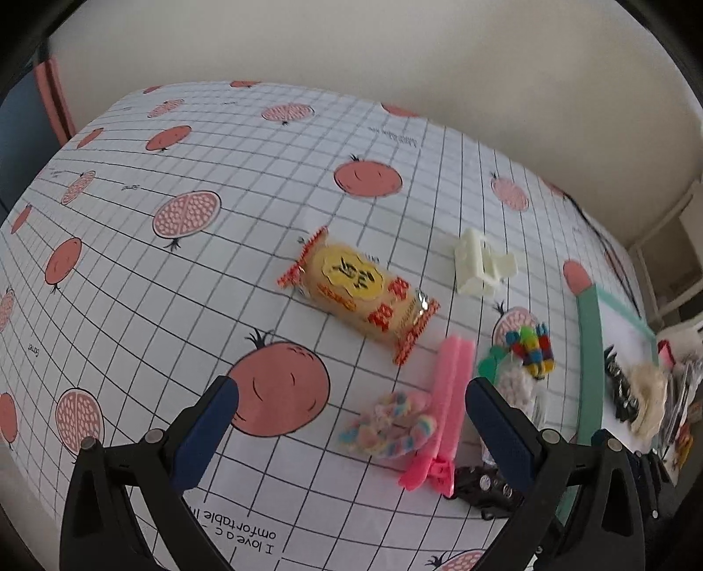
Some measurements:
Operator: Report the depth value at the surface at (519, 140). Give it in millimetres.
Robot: About 367 mm.
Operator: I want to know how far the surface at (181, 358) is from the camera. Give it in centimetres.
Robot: About 15.8 cm.
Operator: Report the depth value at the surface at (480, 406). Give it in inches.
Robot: About 3.5 in.
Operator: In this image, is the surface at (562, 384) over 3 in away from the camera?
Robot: Yes.
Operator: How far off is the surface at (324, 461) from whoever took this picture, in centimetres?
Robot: About 14.6 cm.
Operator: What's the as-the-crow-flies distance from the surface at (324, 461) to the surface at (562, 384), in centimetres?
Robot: About 22.3 cm.
